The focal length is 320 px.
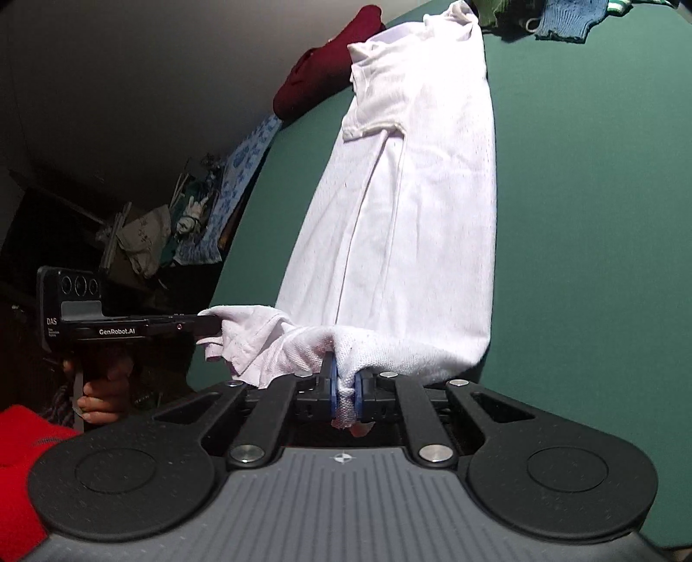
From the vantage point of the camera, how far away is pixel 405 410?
7.2cm

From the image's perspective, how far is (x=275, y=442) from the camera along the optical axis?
0.197 ft

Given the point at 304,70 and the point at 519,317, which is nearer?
the point at 519,317

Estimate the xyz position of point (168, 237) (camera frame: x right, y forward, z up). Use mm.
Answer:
(-667, 1081, 161)

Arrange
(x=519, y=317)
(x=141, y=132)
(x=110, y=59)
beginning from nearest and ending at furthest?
(x=519, y=317) → (x=110, y=59) → (x=141, y=132)

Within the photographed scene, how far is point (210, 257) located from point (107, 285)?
0.900m

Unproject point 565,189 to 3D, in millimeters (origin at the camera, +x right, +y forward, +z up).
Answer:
(161, 186, 66)

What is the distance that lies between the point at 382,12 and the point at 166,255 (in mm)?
1020

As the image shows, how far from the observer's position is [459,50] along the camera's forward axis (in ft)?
1.005

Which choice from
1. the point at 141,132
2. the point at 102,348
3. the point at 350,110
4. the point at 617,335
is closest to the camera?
the point at 617,335

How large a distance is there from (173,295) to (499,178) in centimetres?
135.6

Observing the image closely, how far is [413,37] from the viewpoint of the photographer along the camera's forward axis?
0.372 metres

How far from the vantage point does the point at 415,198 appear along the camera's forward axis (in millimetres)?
283

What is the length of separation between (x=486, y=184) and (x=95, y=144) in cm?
171.3

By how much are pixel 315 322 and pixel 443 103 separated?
0.269 metres

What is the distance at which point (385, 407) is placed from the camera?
88 millimetres

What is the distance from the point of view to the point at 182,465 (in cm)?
4.8

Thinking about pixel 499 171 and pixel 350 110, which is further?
pixel 350 110

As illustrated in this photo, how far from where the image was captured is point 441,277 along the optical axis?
0.764 feet

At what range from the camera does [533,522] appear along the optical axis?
0.107 ft

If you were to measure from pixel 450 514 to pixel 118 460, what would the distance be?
0.062 meters

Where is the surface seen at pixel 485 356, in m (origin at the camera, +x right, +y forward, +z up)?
(0.093, 0.191, -0.050)
